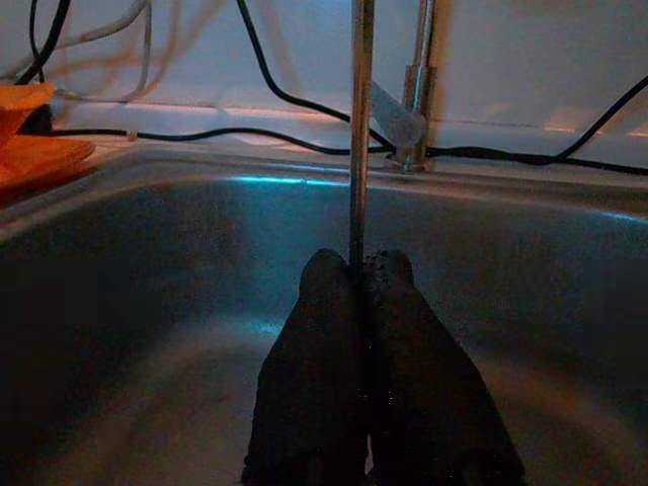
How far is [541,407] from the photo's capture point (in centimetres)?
34.4

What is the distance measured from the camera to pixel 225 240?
36.6 cm

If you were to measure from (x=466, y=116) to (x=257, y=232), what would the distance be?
0.231 meters

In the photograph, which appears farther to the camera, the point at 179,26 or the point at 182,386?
the point at 179,26

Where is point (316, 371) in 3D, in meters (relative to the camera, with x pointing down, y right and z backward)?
(0.020, -0.002, -0.061)

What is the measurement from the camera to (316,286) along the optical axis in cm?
8.0

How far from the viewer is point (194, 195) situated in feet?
1.138

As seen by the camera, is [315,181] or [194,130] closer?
[315,181]

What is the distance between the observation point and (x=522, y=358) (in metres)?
0.362

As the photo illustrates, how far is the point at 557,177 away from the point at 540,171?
17mm

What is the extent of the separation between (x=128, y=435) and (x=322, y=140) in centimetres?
30.8

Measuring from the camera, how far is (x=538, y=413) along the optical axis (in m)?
0.341

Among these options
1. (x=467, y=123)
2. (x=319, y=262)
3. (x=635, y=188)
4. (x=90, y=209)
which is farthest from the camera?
(x=467, y=123)

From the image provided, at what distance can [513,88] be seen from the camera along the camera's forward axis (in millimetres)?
377

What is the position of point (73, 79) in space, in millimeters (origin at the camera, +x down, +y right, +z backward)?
(-176, -281, -444)

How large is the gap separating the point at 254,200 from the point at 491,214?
0.202 m

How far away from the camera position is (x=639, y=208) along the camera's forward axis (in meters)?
0.305

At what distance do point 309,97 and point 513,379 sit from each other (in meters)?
0.332

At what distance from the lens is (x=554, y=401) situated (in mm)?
344

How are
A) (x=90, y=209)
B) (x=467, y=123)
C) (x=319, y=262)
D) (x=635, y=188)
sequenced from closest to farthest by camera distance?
(x=319, y=262) → (x=90, y=209) → (x=635, y=188) → (x=467, y=123)

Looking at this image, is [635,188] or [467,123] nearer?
[635,188]

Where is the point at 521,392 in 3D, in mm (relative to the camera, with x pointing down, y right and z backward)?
(136, 172, -355)

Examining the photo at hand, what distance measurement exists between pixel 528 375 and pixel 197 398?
29.1 centimetres
